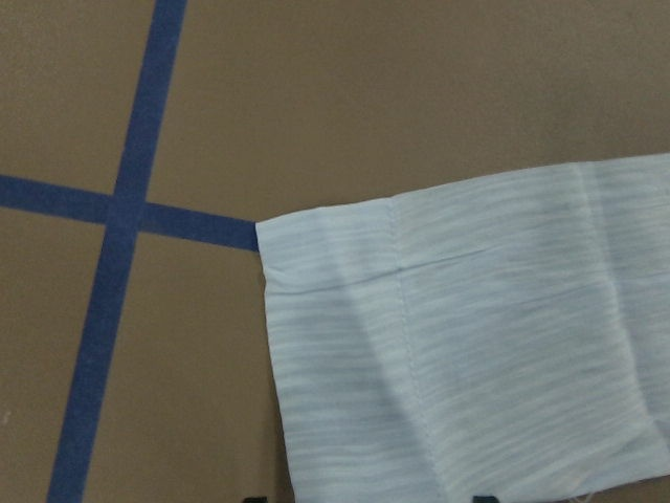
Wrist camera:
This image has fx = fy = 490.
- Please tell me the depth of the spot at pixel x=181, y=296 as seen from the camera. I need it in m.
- I'd say 0.158 meters.
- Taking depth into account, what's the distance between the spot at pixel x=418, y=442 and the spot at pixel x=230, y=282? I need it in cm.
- roughly 8.4 centimeters
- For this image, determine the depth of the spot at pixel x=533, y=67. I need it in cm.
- Approximately 19.3 centimeters.
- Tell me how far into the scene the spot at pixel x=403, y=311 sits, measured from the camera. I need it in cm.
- I'd estimate 17.1 centimeters.
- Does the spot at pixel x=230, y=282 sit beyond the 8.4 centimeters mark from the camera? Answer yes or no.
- yes
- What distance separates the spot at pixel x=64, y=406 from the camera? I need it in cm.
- Around 14.8 centimeters.
